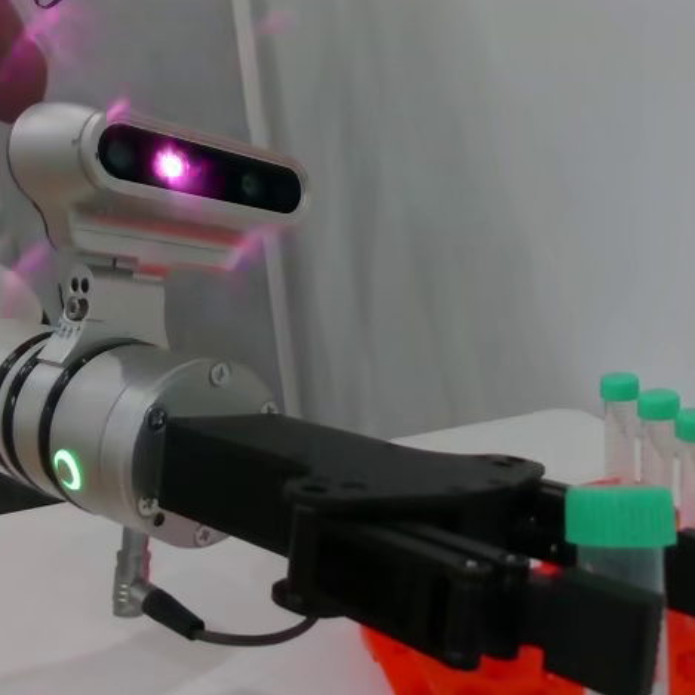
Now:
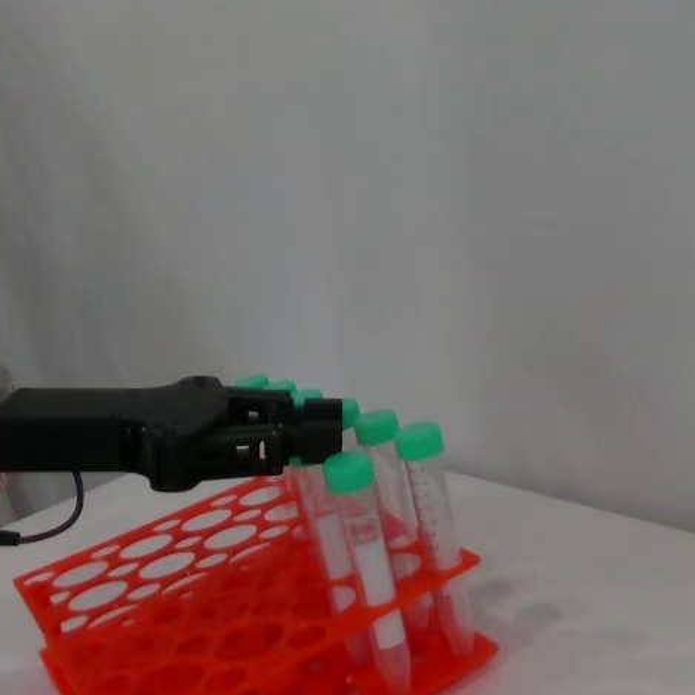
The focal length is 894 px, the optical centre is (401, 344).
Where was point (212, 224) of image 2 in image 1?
[585, 184]
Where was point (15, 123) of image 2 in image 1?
[395, 46]
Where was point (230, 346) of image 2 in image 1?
[568, 316]
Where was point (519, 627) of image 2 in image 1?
out of view
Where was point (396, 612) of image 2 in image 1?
out of view
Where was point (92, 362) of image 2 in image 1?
[412, 296]
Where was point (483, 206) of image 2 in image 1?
out of view
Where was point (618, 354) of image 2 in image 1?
out of view
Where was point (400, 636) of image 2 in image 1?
out of view
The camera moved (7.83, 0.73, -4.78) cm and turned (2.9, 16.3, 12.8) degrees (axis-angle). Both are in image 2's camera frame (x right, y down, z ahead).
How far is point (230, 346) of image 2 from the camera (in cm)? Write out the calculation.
Match in image 1: (568, 316)
Lens distortion: small
Corrected for the turn = (568, 316) rotated by (-2.9, -16.3, -12.8) degrees = (308, 354)
Parallax in x = 308 - 230 = 78 px
Pixels from centre = 308 - 401 = -93 px
Depth = (focal length * move right - pixels from centre * move ahead) / parallax = (894 * 7.83 - (-93) * (-4.78)) / 78 = (7000.02 - 444.54) / 78 = 6555.48 / 78 = 84.0 cm
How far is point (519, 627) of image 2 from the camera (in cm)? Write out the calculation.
Match in image 1: out of view, so can't triangulate
Depth: about 47.4 cm
